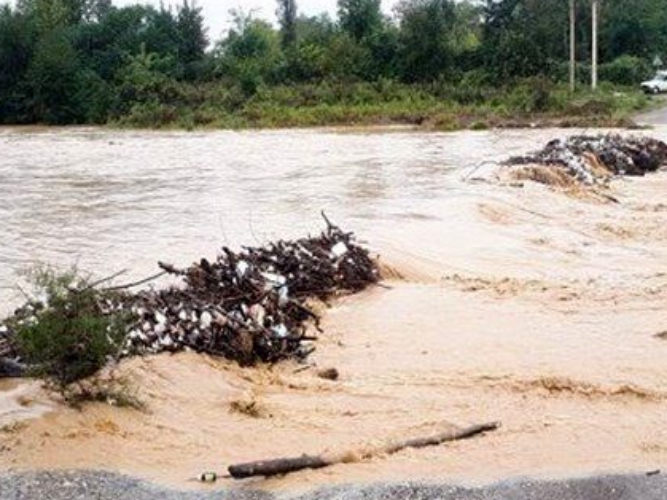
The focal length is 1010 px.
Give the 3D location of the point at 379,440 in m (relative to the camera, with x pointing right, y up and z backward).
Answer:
(0.32, -1.30, -6.90)

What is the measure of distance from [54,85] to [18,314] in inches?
2195

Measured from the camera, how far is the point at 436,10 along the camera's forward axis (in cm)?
5780

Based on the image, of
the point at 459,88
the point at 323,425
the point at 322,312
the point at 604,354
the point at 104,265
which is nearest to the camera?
the point at 323,425

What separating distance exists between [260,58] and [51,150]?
1097 inches

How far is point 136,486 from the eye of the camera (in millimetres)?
6257

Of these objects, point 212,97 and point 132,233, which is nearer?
point 132,233

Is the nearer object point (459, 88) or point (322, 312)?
point (322, 312)

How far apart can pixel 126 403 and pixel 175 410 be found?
0.38m

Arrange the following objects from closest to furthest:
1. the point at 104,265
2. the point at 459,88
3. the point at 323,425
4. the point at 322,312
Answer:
the point at 323,425 → the point at 322,312 → the point at 104,265 → the point at 459,88

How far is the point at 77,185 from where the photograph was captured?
2614 cm

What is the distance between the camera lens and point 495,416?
7343 millimetres

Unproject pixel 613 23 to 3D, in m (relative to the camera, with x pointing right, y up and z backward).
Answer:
(16.63, 13.49, -58.55)

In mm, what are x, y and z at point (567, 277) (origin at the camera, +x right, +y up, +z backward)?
(3034, -363, -12865)

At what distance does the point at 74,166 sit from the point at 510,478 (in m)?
28.1

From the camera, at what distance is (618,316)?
34.7 ft

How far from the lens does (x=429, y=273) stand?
1303cm

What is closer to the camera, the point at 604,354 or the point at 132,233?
the point at 604,354

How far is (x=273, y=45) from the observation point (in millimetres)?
68858

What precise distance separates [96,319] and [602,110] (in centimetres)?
3766

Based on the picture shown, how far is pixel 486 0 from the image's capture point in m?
60.9

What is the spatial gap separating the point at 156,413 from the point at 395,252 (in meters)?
6.61

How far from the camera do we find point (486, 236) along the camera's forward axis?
1564 cm
